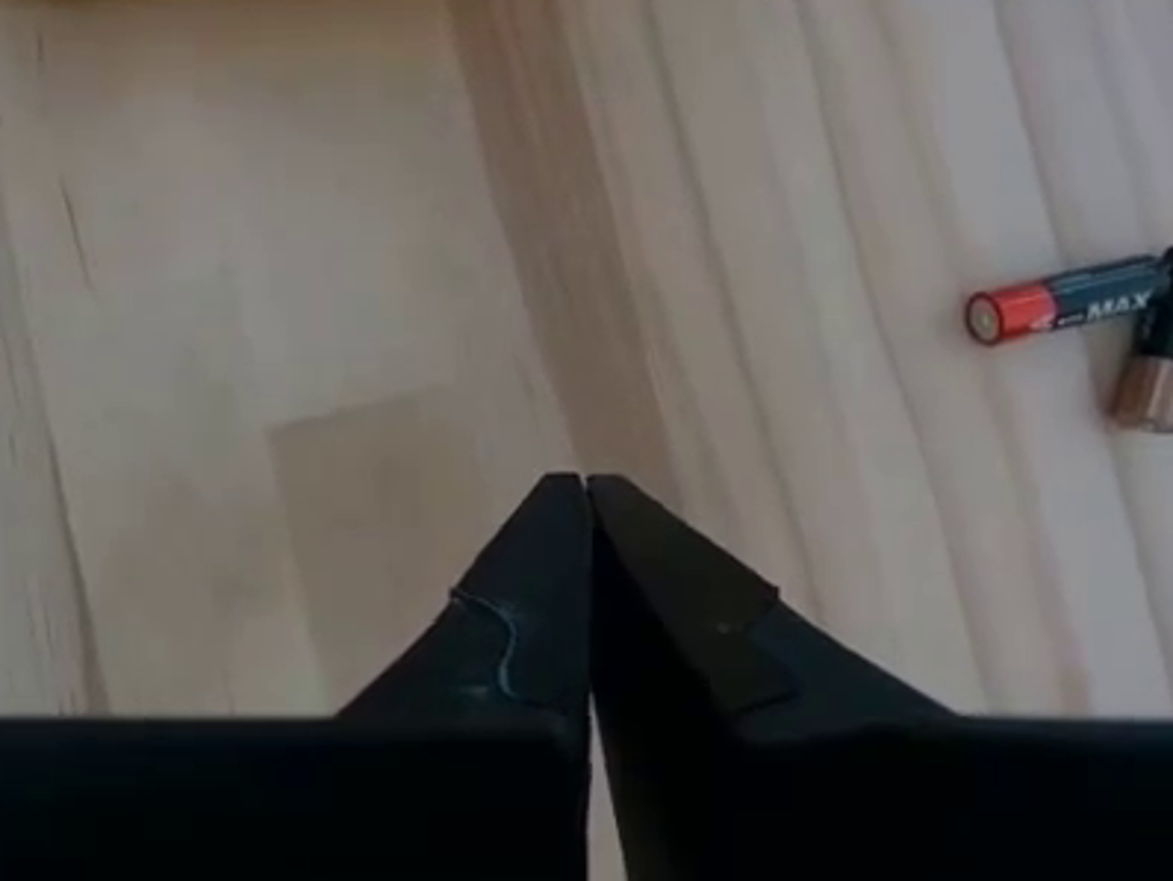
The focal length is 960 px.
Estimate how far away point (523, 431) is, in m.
0.23
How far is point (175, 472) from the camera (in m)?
0.22
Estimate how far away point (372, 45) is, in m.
0.23
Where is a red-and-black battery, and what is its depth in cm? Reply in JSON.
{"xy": [1112, 290], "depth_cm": 23.8}
